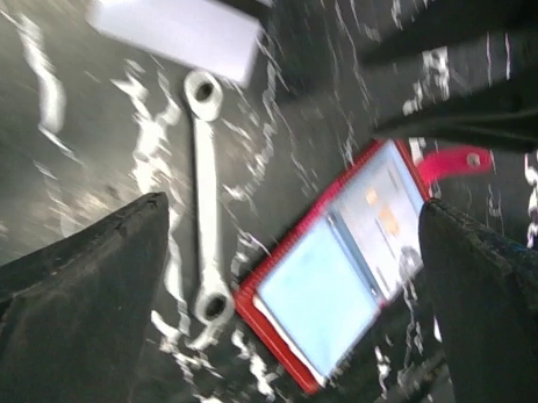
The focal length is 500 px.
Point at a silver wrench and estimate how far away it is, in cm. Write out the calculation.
Location: (203, 90)
Edge pixels: (203, 70), (214, 329)
Size in pixels = sqrt((214 - 203)**2 + (329 - 70)**2) = 259 px
True size ~ 14.7 cm
Distance = focal length * true size / size in pixels = 500 * 14.7 / 259 = 28.4 cm
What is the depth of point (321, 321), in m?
0.321
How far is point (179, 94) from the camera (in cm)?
25.8
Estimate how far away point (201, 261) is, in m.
0.276
